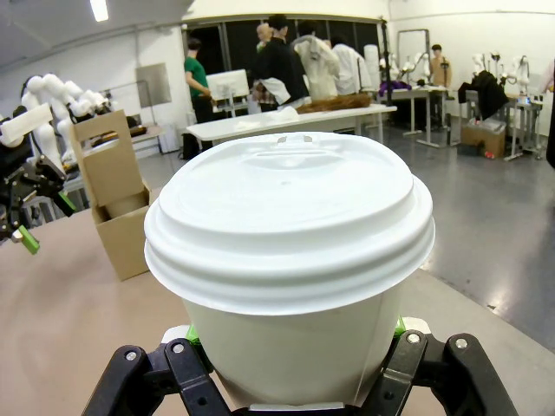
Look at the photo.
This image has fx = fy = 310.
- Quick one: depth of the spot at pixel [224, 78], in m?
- 4.59 m
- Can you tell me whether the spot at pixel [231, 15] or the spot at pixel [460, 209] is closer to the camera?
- the spot at pixel [460, 209]
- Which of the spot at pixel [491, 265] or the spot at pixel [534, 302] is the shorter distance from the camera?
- the spot at pixel [534, 302]
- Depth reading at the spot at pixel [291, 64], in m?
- 2.69 m
